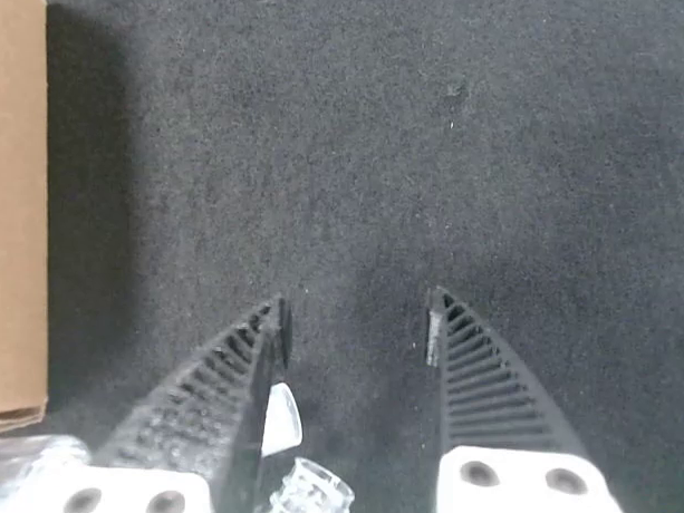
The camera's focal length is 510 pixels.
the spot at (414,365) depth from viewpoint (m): 0.17
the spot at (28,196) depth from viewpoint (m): 0.16
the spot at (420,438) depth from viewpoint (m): 0.16
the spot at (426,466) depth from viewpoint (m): 0.16
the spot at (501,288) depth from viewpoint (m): 0.18
